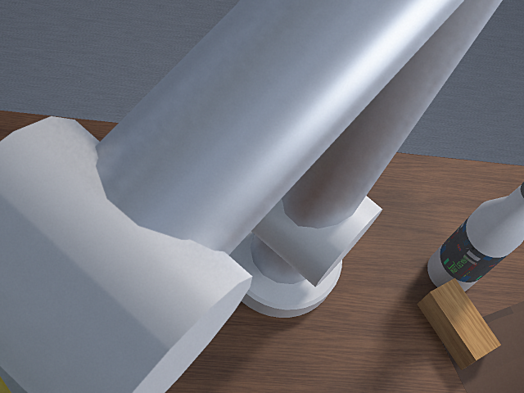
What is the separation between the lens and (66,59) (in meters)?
2.02

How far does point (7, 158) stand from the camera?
1.152 ft

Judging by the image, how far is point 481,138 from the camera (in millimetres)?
2159

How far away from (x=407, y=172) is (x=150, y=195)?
764mm

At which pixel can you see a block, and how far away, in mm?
(458, 323), 950 mm

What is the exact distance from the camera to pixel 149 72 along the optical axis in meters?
2.05

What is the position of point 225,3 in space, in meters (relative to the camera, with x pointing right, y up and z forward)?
(-0.096, 0.510, 2.194)

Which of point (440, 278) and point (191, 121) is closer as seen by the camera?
point (191, 121)

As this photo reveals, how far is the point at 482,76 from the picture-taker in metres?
2.26

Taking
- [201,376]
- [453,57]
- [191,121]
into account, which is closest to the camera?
[191,121]

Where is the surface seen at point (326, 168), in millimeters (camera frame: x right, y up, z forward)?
(56, 25, 729)

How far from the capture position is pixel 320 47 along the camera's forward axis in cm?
37.4

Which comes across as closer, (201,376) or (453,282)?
(201,376)

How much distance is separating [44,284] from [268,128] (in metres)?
0.12

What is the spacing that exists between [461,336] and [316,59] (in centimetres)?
64.3

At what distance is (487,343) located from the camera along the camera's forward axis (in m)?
0.95

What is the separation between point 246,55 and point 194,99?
31mm

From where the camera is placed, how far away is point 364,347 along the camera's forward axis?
95.8 cm
